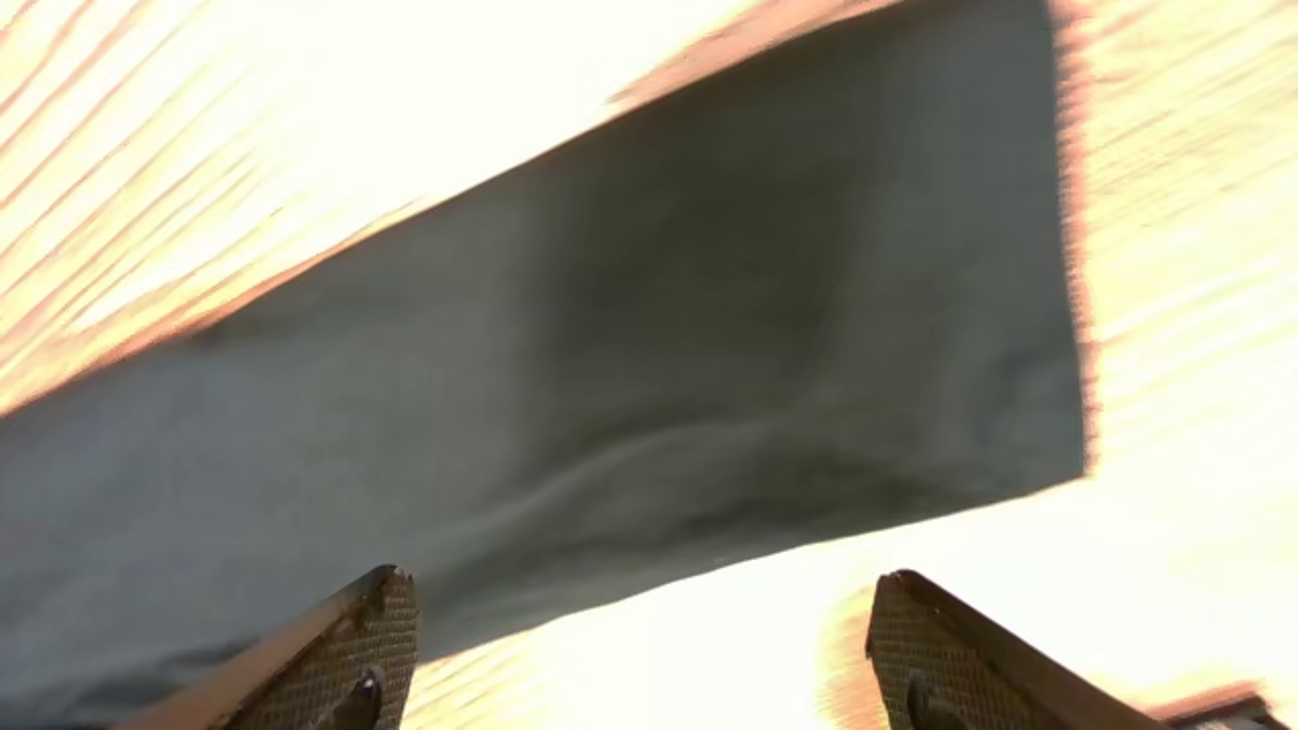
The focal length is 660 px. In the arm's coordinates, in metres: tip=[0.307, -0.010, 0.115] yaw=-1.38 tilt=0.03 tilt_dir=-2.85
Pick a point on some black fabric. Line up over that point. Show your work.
Black fabric: pixel (700, 355)
Where the gripper would land: (644, 300)
Gap right in the picture ≈ 0.019 m
Gap up in the picture ≈ -0.019 m
Picture right, in the arm's axes = (cos(yaw), sin(yaw)) = (cos(-1.38), sin(-1.38)) = (0.190, -0.982)
Picture up, in the arm's axes = (-sin(yaw), cos(yaw)) = (0.982, 0.190)
Move = gap right × picture right + gap up × picture up = 0.019 × (0.190, -0.982) + (-0.019) × (0.982, 0.190) = (-0.015, -0.022) m
New position = tip + move = (0.307, -0.010) + (-0.015, -0.022) = (0.292, -0.032) m
Length of the move = √((-0.015)² + (-0.022)²) = 0.027 m
Lined up before moving (within 0.02 m)? 0.027 ≥ 0.02, so no
